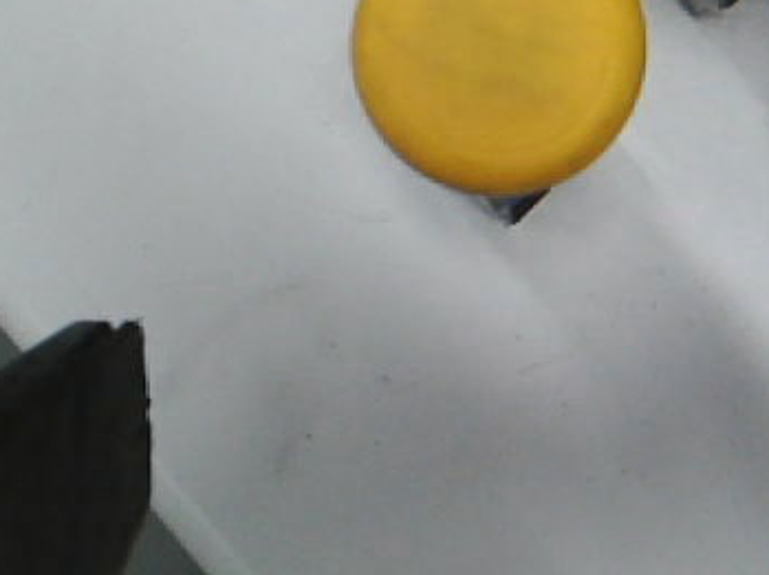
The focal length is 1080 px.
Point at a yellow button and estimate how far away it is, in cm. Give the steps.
Pixel: (499, 23)
Edge pixels: (353, 48), (644, 48)
Size in the image = 644 - 353 = 291 px
Physical size ≈ 3.7 cm
Distance from the camera = focal length * physical size / size in the image = 1080 * 3.7 / 291 = 13.7 cm
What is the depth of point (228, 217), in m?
0.206
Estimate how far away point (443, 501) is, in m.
0.202
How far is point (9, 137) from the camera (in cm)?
20.5
